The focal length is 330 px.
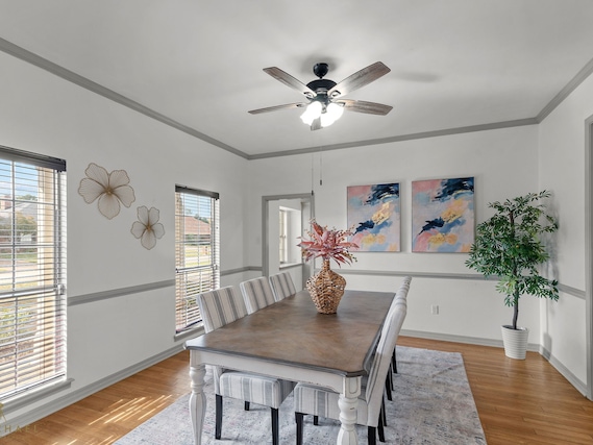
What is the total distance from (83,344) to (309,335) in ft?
6.67

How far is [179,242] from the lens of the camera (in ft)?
12.9

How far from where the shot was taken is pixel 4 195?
227 centimetres

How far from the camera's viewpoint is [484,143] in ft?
13.3

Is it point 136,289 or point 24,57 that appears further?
point 136,289

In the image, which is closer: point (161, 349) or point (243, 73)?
point (243, 73)

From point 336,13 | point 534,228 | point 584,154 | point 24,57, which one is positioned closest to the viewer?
point 336,13

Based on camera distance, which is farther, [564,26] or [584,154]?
[584,154]

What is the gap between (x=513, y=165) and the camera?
12.9 ft

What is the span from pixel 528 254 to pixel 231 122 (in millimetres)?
3545

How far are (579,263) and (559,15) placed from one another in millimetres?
2052

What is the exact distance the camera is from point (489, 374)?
126 inches

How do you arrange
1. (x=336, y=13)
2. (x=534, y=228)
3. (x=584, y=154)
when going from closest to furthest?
(x=336, y=13), (x=584, y=154), (x=534, y=228)

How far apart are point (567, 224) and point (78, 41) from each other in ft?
14.4

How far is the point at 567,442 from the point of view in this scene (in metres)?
2.19

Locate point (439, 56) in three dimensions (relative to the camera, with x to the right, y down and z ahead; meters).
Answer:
(1.08, -1.26, 2.49)

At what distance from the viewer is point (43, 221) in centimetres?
252

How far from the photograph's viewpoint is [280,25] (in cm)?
208

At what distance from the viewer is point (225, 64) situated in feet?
8.36

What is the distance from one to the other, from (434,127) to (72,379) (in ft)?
15.0

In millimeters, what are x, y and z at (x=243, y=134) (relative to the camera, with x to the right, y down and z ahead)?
(-710, -1167, 4330)

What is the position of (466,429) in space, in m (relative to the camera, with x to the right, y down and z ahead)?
(1.19, 1.45, 2.30)

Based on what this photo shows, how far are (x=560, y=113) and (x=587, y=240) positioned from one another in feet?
4.40
